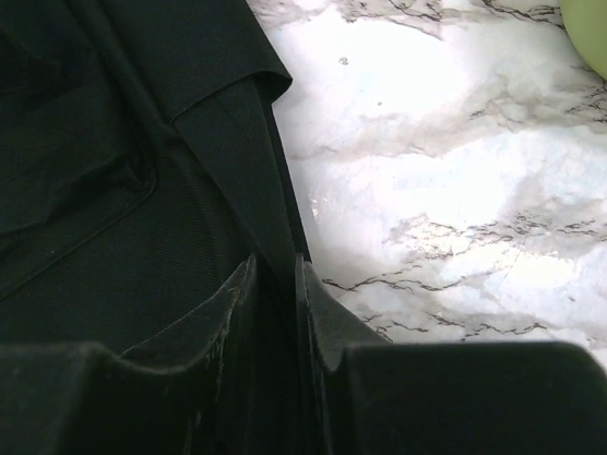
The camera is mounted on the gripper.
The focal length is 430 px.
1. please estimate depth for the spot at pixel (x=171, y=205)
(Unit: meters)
Close to 0.187 m.
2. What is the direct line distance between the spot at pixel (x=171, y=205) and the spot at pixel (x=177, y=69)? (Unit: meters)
They're about 0.058 m apart.
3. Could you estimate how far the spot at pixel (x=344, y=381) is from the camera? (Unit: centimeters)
The camera is 4.2 cm from the spot at pixel (x=344, y=381).
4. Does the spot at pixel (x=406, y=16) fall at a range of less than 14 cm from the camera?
No.
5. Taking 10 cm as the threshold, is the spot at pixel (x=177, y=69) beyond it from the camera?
Yes.
